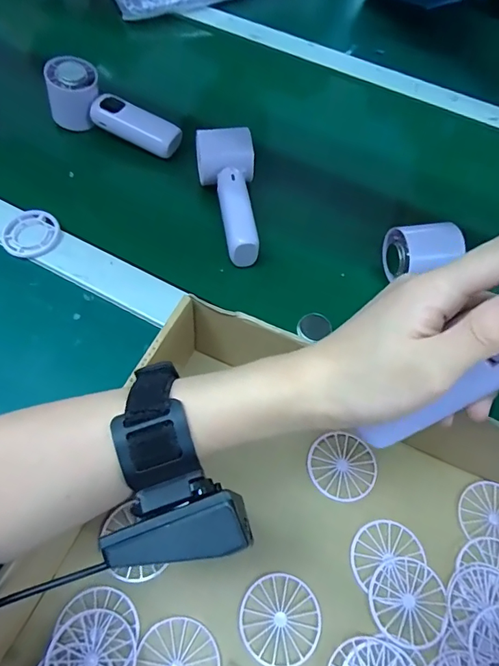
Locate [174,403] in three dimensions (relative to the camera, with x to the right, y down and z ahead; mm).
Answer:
(-36, 34, 220)

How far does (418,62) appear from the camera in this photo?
2.084 ft

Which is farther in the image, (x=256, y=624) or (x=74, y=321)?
(x=74, y=321)

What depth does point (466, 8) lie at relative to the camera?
69.5 cm

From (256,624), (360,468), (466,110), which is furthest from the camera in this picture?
(466,110)

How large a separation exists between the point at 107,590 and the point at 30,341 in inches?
8.28

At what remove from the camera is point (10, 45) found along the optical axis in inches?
38.33

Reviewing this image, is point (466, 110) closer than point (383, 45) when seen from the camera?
Yes

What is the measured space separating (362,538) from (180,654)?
0.137 metres

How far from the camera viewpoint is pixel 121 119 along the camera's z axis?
1.641 feet

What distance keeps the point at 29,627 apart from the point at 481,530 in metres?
0.304

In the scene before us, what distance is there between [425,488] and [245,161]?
0.346m

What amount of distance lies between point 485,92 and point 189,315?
0.566 m

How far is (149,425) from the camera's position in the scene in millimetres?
214

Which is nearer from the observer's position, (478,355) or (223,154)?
(478,355)

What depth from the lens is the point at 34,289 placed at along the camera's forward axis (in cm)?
40.8

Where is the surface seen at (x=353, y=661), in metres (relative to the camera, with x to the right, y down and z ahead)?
(0.063, 0.199, 0.276)

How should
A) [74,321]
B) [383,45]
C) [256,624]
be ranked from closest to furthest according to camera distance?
[256,624] → [74,321] → [383,45]

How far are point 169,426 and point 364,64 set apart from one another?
60.7cm

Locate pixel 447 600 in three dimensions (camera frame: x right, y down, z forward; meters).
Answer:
(0.127, 0.172, 0.294)

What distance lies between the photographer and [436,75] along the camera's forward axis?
2.070 feet

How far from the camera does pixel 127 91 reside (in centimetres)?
81.7

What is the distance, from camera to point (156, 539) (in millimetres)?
221
